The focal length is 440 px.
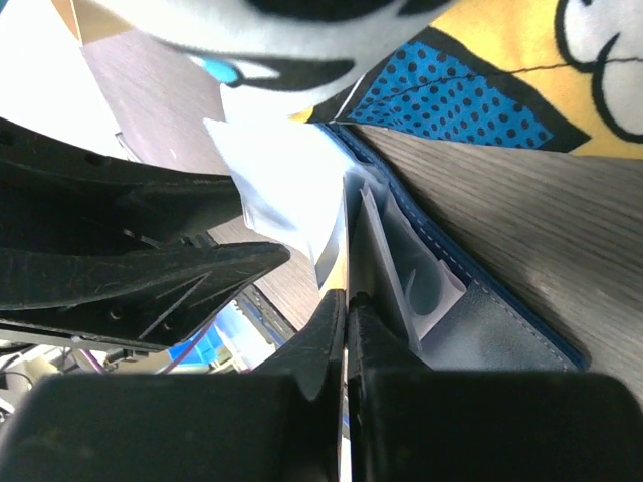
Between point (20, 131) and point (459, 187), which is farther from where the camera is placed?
point (20, 131)

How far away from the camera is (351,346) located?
9.7 centimetres

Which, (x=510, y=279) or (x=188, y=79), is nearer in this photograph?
(x=510, y=279)

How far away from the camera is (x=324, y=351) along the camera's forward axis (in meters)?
0.089

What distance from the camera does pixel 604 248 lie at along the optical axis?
85 mm

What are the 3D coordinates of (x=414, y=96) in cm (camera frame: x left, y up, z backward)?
(-2.2, 3.4, -10.2)

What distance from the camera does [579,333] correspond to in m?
0.102

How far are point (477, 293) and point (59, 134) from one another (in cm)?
79.6

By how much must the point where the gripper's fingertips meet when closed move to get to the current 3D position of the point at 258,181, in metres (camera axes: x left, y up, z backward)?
(0.036, 0.047, -0.049)

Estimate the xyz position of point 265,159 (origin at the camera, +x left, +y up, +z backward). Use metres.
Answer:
(0.023, 0.034, -0.185)

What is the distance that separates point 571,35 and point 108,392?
0.081 meters

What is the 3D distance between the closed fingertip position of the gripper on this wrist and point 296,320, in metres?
0.207

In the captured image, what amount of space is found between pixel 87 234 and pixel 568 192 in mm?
200

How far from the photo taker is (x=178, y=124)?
349 mm

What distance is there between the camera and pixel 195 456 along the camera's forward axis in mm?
31

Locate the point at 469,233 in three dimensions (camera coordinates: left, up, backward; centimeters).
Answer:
(-4.1, 0.2, -11.8)

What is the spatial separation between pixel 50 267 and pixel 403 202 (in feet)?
0.426

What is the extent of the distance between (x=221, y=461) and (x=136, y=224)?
21.0cm

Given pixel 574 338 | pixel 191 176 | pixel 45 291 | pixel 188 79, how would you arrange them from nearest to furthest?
1. pixel 574 338
2. pixel 45 291
3. pixel 191 176
4. pixel 188 79

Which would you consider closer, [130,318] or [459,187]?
[459,187]

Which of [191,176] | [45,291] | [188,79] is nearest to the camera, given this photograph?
[45,291]

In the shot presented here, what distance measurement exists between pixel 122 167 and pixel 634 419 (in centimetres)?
21.0

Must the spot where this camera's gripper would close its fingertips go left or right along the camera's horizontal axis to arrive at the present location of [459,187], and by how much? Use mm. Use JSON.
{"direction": "right", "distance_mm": 28}

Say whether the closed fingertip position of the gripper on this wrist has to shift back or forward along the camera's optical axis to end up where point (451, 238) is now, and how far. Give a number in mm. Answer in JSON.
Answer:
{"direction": "back", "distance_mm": 22}

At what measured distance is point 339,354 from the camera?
0.298 feet

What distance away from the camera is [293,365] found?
82 mm

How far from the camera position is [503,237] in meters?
0.108
